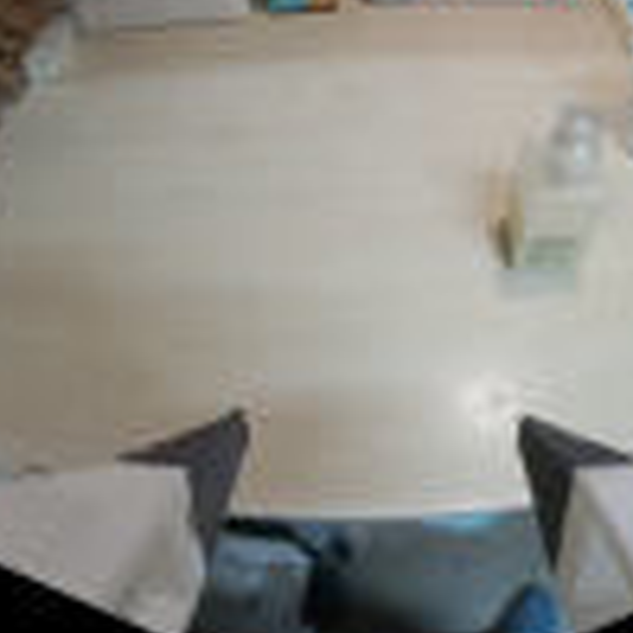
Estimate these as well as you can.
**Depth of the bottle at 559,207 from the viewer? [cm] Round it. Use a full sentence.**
From where the picture was taken, the bottle at 559,207 is about 27 centimetres away.

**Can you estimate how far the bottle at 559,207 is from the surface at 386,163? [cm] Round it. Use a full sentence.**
The bottle at 559,207 lies at a distance from the surface at 386,163 of about 15 centimetres.

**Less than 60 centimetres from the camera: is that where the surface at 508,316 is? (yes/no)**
Yes.

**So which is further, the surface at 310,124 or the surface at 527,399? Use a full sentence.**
Depth comparison of the surface at 310,124 and the surface at 527,399: the farther is the surface at 310,124.

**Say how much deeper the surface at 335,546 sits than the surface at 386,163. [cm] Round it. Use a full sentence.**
Depth-wise, the surface at 335,546 exceeds the surface at 386,163 by 44 centimetres.

